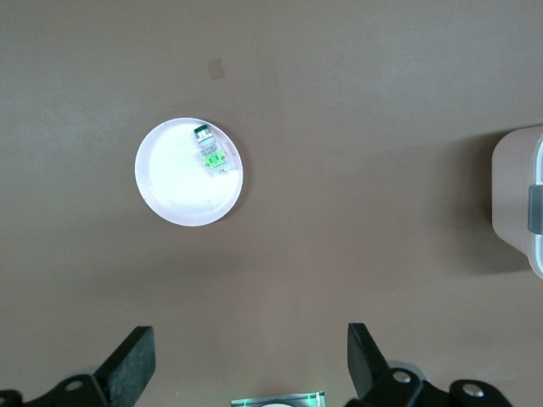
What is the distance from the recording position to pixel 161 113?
1.810ft

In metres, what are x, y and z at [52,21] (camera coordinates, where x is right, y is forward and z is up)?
(-0.356, 0.524, 0.298)

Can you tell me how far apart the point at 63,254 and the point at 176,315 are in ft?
0.795

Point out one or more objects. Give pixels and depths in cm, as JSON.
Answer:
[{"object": "component", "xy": [210, 153], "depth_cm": 53.4}, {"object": "plate", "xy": [182, 182], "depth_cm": 57.6}]

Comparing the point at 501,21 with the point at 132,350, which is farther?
the point at 501,21

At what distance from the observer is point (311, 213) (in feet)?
1.918

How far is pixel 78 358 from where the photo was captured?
0.664 m

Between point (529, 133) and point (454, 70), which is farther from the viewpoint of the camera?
point (454, 70)

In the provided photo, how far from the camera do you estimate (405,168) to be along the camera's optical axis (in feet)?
1.845

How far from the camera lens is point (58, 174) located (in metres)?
0.580

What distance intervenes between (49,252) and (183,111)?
371 millimetres

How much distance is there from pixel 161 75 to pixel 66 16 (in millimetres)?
171

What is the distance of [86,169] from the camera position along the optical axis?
1.892 feet

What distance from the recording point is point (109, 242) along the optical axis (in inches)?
23.87

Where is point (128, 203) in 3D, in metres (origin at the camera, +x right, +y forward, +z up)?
(-0.262, 0.589, 0.008)

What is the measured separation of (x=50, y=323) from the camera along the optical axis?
2.125ft

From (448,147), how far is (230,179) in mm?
375

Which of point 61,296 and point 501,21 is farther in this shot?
point 61,296
